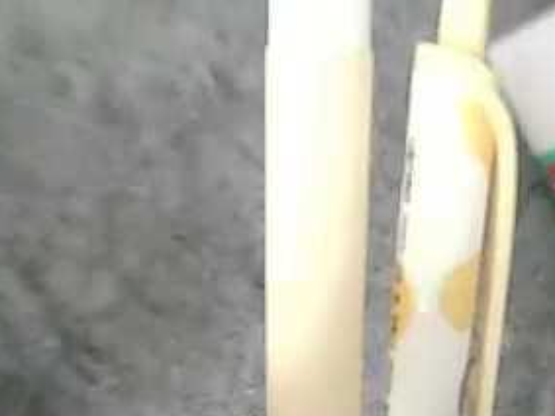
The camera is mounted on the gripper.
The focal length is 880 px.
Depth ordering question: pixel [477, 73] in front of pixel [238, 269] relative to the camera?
Yes.
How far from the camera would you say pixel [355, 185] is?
About 10.8 cm.
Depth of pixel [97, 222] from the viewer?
About 18.7 cm.
